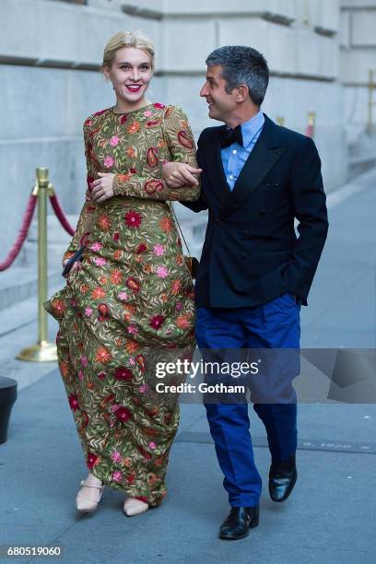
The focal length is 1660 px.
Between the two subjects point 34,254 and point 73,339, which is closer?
point 73,339

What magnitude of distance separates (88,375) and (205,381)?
0.50 meters

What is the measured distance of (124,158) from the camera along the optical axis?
637 centimetres

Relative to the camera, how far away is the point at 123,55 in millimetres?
6325

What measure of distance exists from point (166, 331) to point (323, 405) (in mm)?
2711

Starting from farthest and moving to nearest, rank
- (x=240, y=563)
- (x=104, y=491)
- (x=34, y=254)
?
(x=34, y=254), (x=104, y=491), (x=240, y=563)

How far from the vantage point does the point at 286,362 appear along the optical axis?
624 cm

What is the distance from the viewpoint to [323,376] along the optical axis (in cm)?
976

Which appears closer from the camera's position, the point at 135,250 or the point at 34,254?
the point at 135,250

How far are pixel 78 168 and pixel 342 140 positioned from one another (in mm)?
10587

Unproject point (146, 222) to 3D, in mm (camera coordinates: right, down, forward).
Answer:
(-161, -228, 6367)

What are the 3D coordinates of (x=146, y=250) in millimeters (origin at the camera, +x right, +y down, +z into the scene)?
(-161, -122, 6356)

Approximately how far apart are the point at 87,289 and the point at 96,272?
78 millimetres

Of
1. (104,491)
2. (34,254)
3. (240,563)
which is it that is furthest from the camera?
(34,254)

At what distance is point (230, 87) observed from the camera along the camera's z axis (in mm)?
6057

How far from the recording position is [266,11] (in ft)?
64.2

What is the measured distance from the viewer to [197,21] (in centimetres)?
1934

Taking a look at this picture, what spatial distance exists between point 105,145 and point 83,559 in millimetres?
1599

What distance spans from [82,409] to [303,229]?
1154mm

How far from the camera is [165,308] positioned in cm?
639

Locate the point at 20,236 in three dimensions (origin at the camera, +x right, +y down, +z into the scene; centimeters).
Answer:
(-108, -30, 1072)

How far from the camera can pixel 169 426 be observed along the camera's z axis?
6.60 m

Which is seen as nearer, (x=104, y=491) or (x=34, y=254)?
(x=104, y=491)
